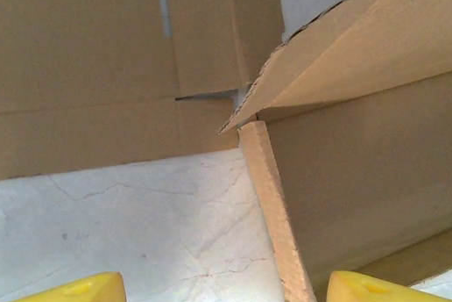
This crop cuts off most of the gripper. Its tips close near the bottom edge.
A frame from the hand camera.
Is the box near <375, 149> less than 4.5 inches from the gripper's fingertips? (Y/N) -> N
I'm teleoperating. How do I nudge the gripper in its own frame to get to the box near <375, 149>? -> right by 5.7 inches / down by 2.4 inches / forward by 9.0 inches
